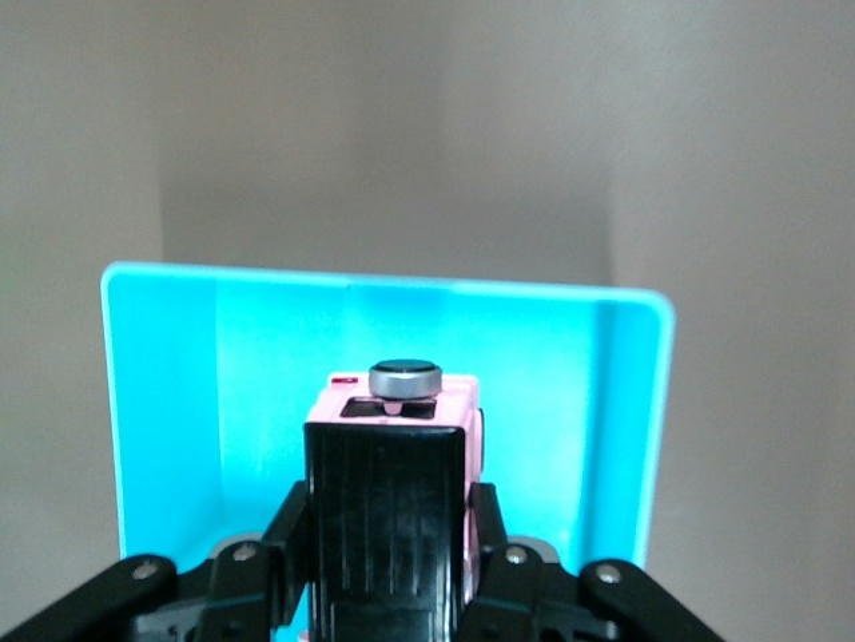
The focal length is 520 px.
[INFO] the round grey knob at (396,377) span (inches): 0.8
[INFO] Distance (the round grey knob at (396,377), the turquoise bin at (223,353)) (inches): 11.3
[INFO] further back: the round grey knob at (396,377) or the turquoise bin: turquoise bin
